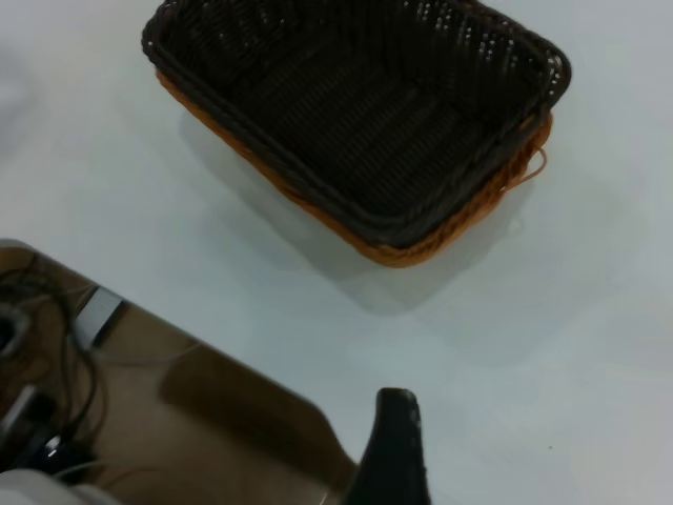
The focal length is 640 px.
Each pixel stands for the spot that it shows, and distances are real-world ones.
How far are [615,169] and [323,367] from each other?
31.6 cm

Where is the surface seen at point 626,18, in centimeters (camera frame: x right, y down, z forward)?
(29.3, -23.8, 64.1)

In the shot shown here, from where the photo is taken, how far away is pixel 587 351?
1.695ft

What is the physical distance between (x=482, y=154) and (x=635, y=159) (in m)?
0.22

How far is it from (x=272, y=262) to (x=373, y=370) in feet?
0.43

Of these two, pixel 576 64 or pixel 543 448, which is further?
pixel 576 64

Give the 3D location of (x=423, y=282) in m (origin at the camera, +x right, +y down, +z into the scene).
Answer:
(0.080, 0.021, 0.550)

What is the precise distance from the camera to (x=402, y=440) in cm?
10.4

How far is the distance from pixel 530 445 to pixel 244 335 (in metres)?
0.24

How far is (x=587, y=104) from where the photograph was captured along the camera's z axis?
1.989ft

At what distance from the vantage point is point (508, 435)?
1.627 ft

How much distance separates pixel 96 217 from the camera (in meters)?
0.60

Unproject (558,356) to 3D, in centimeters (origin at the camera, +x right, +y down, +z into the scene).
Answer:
(18.3, 7.9, 51.7)

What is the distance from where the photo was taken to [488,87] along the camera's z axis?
541 mm

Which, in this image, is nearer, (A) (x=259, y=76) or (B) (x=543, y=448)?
(B) (x=543, y=448)

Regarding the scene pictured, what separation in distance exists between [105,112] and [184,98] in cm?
16.5

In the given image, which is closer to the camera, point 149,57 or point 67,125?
point 149,57

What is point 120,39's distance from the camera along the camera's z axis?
2.239 feet

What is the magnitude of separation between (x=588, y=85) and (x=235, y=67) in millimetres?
337

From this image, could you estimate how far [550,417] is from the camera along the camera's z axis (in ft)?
1.64

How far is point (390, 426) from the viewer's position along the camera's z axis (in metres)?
0.11
